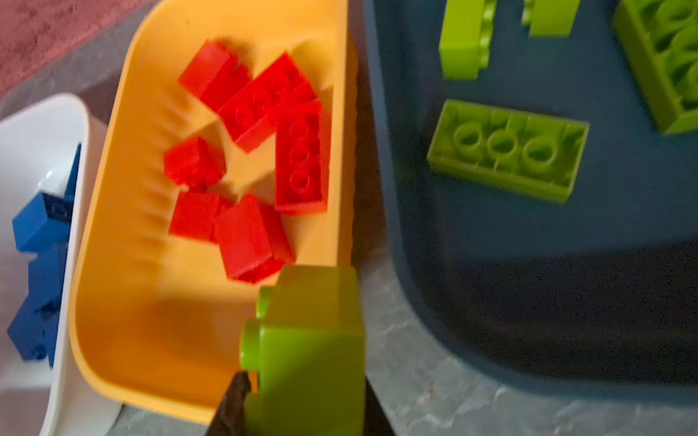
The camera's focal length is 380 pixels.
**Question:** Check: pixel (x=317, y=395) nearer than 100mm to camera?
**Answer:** Yes

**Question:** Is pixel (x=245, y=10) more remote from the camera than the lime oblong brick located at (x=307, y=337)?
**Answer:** Yes

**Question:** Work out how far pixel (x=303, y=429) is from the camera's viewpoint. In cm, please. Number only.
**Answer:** 7.2

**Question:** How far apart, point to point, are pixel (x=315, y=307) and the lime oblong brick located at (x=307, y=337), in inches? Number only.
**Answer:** 0.4

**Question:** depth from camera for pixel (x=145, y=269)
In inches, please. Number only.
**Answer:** 9.9

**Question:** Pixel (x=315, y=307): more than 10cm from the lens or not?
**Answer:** No

